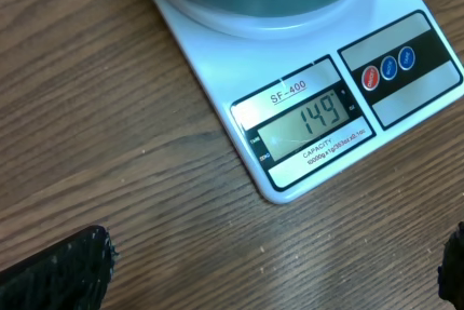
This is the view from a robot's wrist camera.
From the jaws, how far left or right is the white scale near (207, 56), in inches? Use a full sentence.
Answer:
Lining my fingers up with the white scale near (207, 56) takes a sideways move of 1.7 inches to the left.
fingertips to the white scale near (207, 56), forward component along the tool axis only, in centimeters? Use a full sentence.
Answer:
The along-axis distance from the fingertips to the white scale near (207, 56) works out to 12.6 centimeters.
